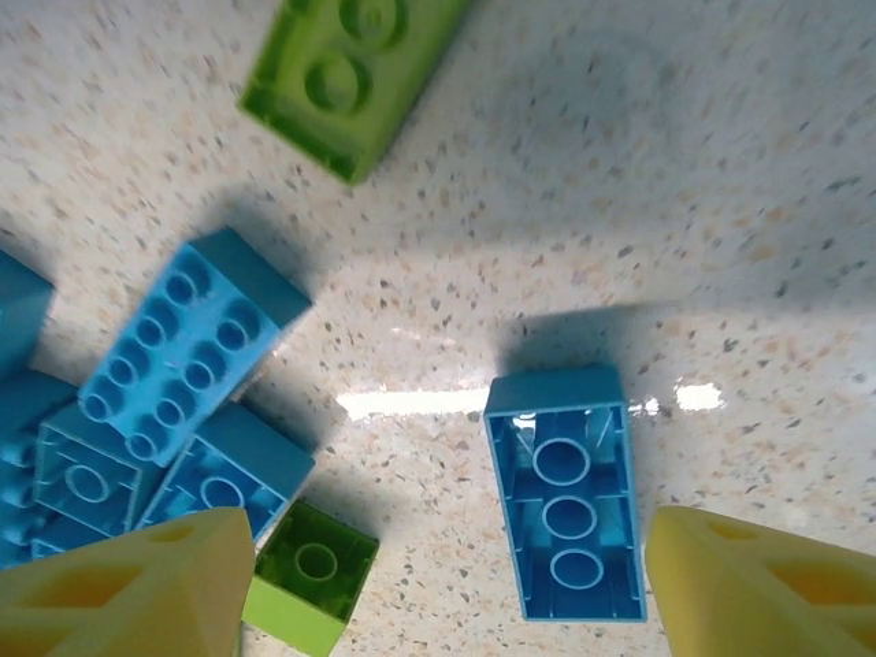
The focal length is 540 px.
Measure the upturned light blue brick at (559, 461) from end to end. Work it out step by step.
Real span ≈ 6.7 cm
Endpoints: (551, 370), (575, 620)
Span in the image = √((575 - 551)² + (620 - 370)²) = 251 px
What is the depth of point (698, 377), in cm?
13.4
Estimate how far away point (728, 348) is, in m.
0.130
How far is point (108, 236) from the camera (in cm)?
15.2
